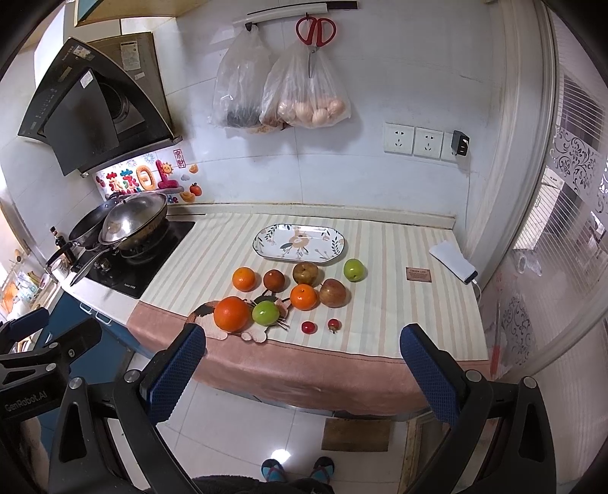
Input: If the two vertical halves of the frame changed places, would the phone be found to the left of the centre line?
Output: yes
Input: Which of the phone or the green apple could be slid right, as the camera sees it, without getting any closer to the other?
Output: the phone
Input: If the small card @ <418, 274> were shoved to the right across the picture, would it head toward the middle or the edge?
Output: the edge
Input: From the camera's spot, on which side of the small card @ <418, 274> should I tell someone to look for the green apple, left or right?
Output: left
